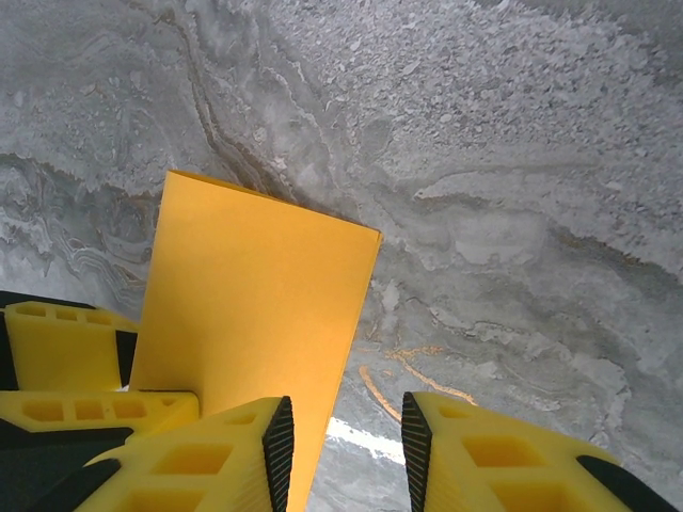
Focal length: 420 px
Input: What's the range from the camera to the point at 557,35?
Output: 10.8 centimeters
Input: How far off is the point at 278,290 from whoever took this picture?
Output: 15.2 centimeters
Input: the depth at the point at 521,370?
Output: 11.5 centimeters
